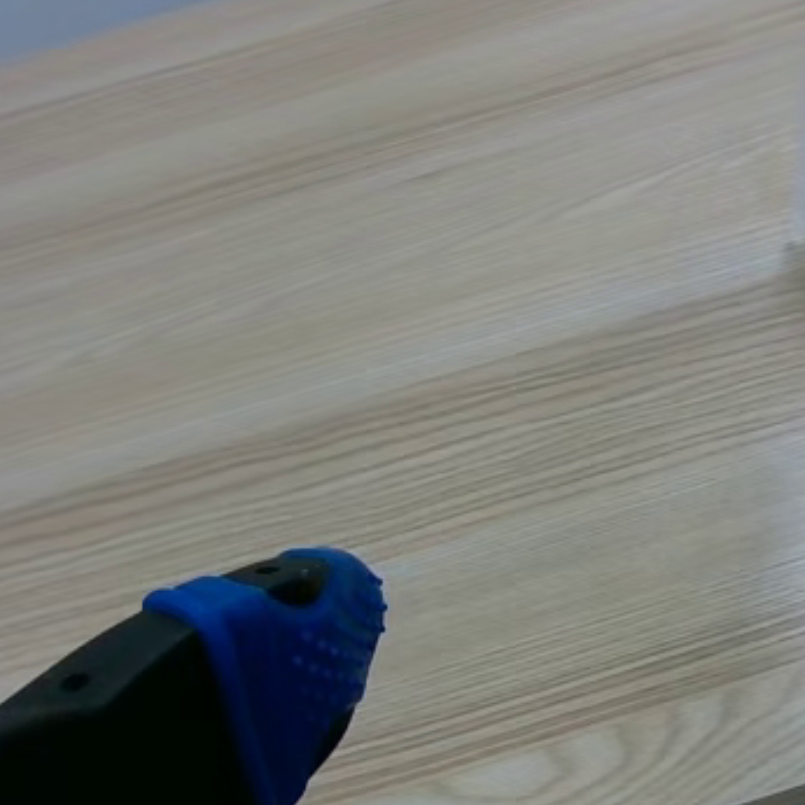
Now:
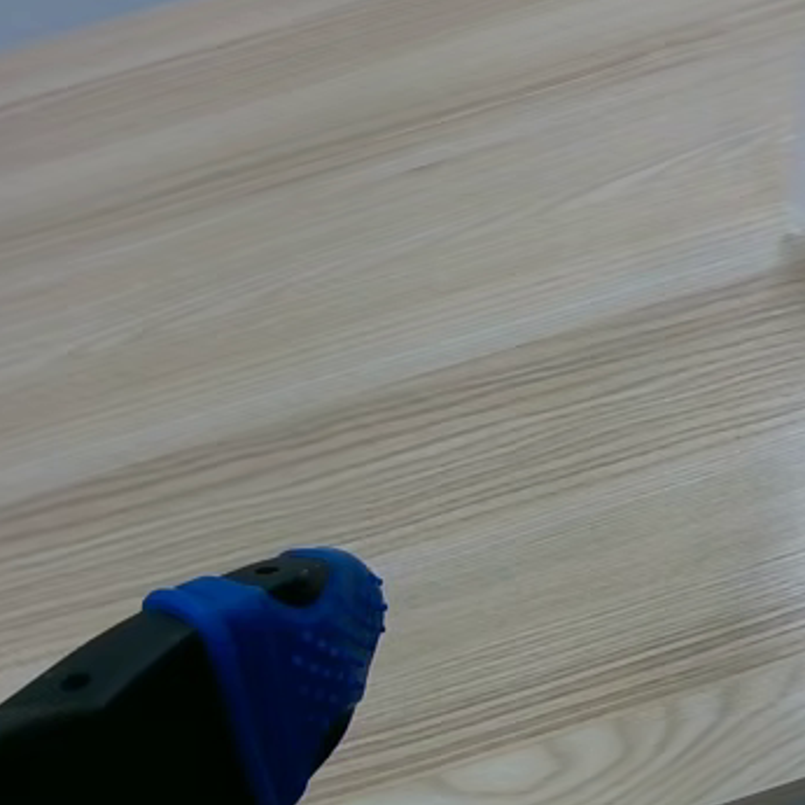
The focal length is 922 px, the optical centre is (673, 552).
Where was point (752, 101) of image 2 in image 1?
[755, 110]
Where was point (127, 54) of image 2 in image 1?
[134, 62]
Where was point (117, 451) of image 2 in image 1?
[122, 456]
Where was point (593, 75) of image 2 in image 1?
[598, 84]
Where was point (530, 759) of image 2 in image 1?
[533, 764]
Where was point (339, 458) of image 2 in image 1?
[343, 463]
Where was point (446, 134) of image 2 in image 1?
[451, 141]
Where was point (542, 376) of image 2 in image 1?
[546, 383]
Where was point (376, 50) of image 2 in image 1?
[382, 58]
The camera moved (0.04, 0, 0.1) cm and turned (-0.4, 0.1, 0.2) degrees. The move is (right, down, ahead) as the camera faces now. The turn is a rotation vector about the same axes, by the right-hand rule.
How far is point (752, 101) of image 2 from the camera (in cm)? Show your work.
In image 1: (755, 110)
Lens distortion: small
Without the rotation = (755, 110) rotated by (0.4, -0.1, -0.2) degrees = (752, 102)
Shift in y = 102 - 101 = 1 px, too small to triangulate
Depth ≈ 43.1 cm
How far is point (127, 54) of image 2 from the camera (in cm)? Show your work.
In image 1: (134, 62)
Lens distortion: too large to triangulate
Depth ≈ 54.9 cm
